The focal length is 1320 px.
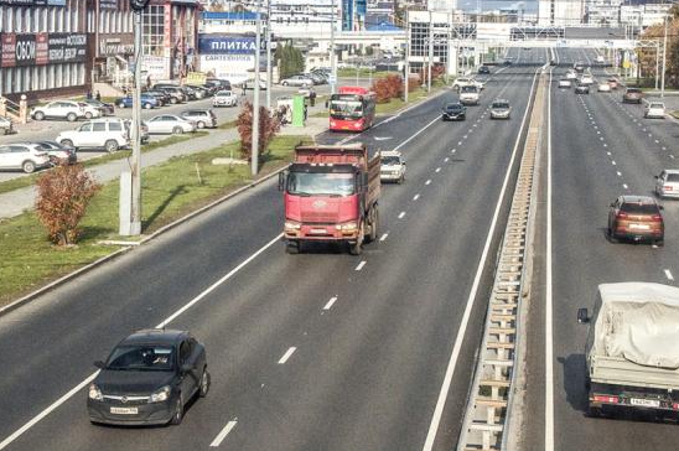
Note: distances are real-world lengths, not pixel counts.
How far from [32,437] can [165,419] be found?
88.4 inches

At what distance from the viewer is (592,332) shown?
24.3 m

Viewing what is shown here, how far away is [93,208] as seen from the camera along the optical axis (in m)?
51.9

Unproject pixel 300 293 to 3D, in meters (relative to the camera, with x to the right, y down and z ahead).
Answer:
(-1.04, 1.79, 35.19)

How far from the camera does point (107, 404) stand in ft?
73.1

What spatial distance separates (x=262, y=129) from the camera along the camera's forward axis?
70.6 meters

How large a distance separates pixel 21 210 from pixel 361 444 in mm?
32194

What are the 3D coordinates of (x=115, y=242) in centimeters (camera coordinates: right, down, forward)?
(-739, 56, 4340)

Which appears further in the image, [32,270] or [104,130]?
[104,130]

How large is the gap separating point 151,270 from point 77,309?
5754mm

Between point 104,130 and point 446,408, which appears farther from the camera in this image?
point 104,130

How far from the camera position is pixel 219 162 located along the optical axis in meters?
68.6

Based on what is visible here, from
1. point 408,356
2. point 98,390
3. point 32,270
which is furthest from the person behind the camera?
point 32,270

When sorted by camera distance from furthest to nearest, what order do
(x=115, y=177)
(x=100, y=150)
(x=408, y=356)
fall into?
(x=100, y=150) > (x=115, y=177) > (x=408, y=356)

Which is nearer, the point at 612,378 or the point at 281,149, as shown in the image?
the point at 612,378

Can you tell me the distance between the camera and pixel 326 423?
2299 cm

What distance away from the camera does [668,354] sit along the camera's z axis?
23248mm

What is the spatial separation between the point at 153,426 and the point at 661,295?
30.8 ft

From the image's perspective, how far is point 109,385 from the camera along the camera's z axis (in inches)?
884

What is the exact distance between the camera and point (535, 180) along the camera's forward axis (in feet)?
208

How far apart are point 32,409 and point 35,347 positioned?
5190mm

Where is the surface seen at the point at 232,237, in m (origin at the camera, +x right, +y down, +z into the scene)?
(-3.66, 0.40, 45.14)

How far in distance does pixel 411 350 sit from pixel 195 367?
6.20 metres
